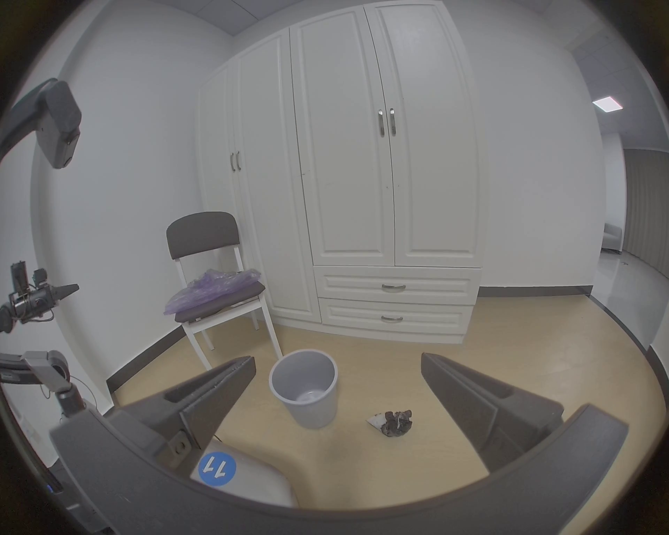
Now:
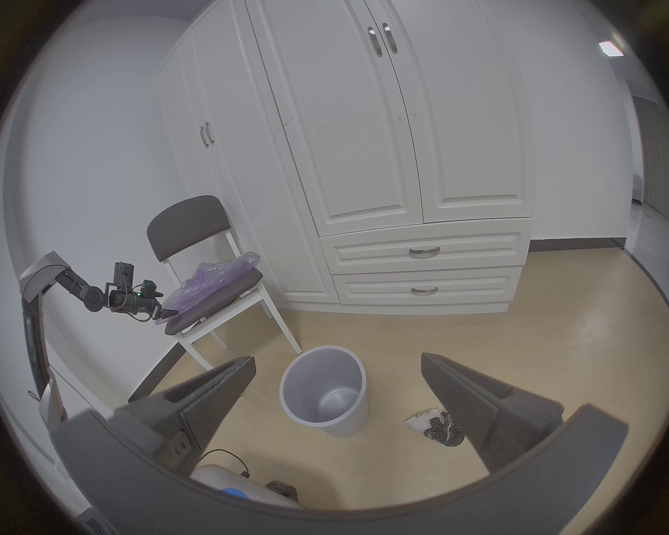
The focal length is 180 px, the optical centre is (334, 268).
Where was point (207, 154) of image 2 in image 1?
[232, 178]
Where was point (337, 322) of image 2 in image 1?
[317, 339]
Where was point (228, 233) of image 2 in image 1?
[236, 248]
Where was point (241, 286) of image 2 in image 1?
[244, 295]
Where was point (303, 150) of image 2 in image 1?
[312, 197]
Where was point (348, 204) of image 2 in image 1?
[340, 244]
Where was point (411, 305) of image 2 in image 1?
[380, 330]
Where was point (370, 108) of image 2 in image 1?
[367, 176]
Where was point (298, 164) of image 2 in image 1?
[307, 207]
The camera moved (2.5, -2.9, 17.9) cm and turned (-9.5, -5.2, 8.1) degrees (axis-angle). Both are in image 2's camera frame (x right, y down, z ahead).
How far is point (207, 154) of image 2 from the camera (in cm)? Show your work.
Same point in image 1: (232, 178)
Lens distortion: too large to triangulate
Depth ≈ 66.5 cm
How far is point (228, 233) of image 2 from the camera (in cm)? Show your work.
Same point in image 1: (236, 248)
Lens distortion: too large to triangulate
Depth ≈ 80.7 cm
